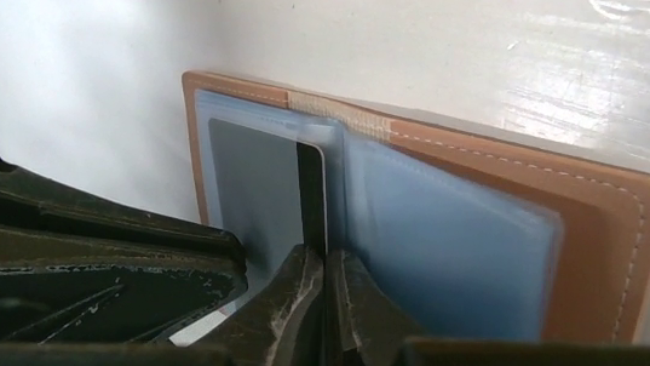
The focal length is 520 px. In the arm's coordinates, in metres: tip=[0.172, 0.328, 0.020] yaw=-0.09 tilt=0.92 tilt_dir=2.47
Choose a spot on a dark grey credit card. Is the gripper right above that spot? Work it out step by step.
Dark grey credit card: at (254, 184)
Going straight down, the gripper lands at: (324, 258)
Error right in the image: about -0.036 m
Error up in the image: about 0.011 m
Image right, in the arm's axes = (cos(yaw), sin(yaw)) = (cos(-0.09), sin(-0.09)) = (0.996, -0.090)
Image up, in the arm's axes = (-sin(yaw), cos(yaw)) = (0.090, 0.996)
Move = error right * image right + error up * image up = -0.036 * (0.996, -0.090) + 0.011 * (0.090, 0.996) = (-0.035, 0.014) m
Goal = tip + move = (0.172, 0.328) + (-0.035, 0.014) = (0.137, 0.342) m
Distance to move = sqrt((-0.035)^2 + 0.014^2) = 0.038 m
Lined up (within 0.02 m)? 0.038 >= 0.02, so no
